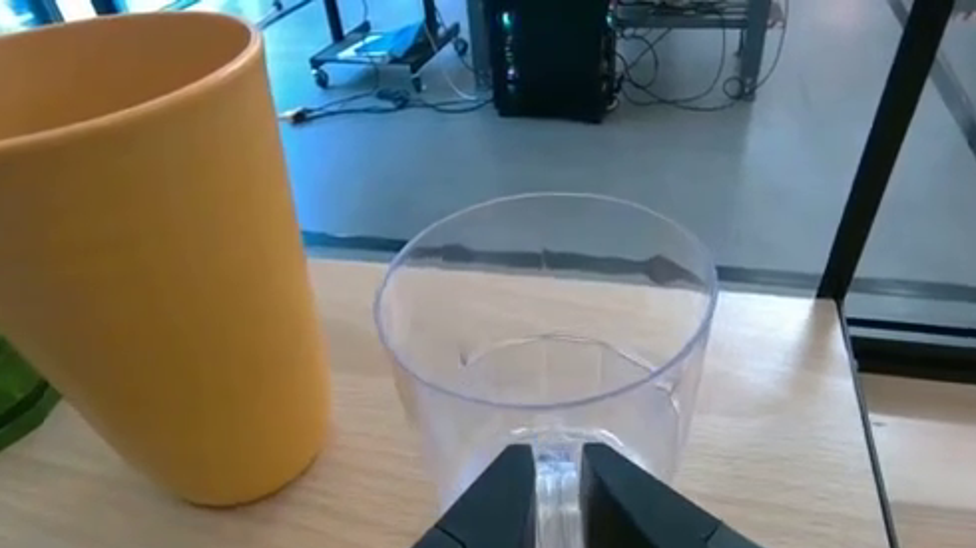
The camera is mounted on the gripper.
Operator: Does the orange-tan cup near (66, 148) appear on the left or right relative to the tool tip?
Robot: left
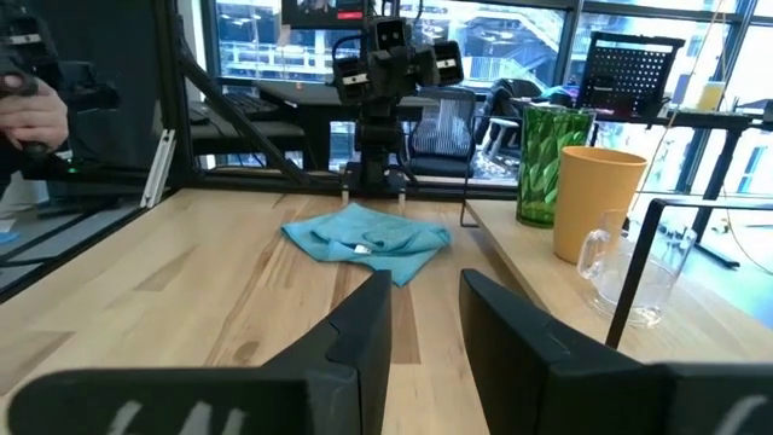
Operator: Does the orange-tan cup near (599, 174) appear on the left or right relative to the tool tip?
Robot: right
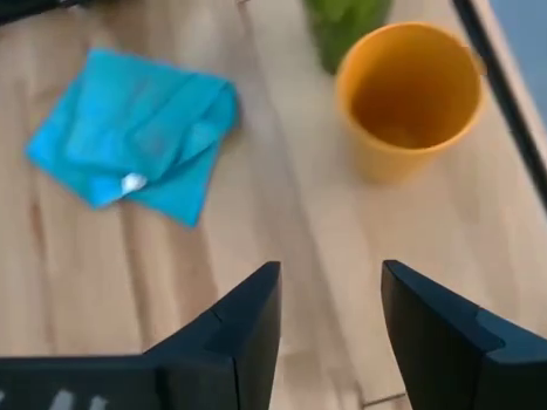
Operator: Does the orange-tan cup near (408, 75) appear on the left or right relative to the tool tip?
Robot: right
